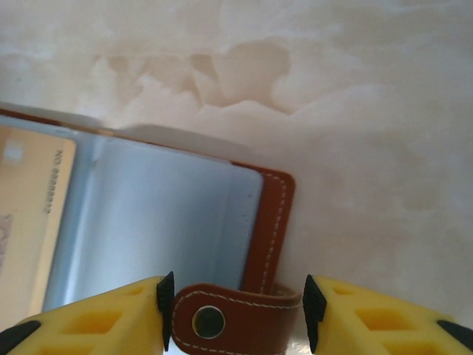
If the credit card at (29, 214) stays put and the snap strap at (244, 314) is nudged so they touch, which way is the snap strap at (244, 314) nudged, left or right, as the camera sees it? Left.
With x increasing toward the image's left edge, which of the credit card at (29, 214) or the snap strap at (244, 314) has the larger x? The credit card.
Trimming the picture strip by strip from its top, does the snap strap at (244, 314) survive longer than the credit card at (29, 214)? Yes.
